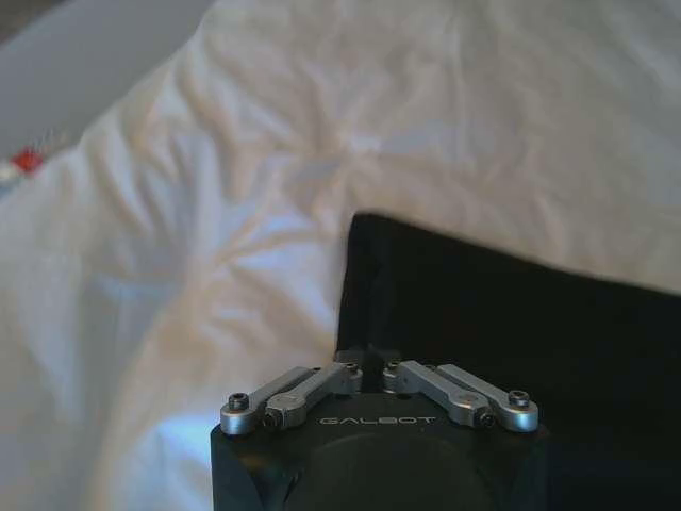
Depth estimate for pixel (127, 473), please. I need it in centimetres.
About 24.7 cm.

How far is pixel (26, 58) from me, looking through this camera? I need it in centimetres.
About 79.1 cm.

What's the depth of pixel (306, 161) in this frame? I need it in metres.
About 0.442 m.

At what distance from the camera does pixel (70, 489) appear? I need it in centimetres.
About 23.7 cm.

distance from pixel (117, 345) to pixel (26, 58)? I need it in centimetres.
About 80.4 cm.

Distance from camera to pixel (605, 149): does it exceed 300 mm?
Yes.

